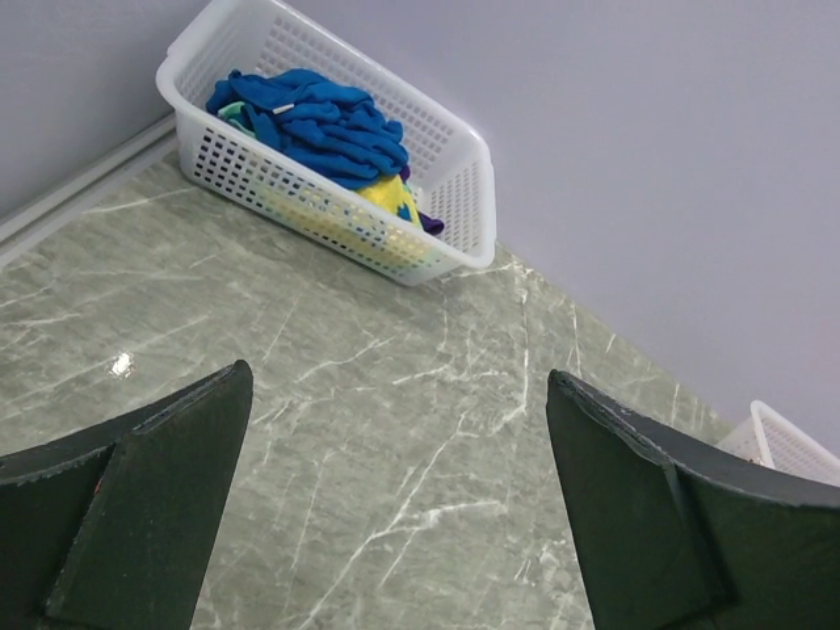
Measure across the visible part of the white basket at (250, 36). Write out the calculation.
Real size ≈ 35.2 cm
Edges: (167, 56), (494, 220)
Size in pixels = √((494 - 167)² + (220 - 56)²) = 366 px
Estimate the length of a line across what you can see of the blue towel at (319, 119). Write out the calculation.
Real size ≈ 20.6 cm
Edges: (232, 72), (404, 166)
Size in pixels = √((404 - 232)² + (166 - 72)²) = 196 px
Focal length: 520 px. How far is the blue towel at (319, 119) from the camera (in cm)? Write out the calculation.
Depth = focal length × real size / size in pixels = 520 × 20.6 / 196 = 54.7 cm
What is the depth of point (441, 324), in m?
0.600
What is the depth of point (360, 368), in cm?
50.2
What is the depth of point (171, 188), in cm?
48.8
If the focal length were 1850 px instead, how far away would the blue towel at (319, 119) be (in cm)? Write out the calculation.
Depth = focal length × real size / size in pixels = 1850 × 20.6 / 196 = 194.4 cm
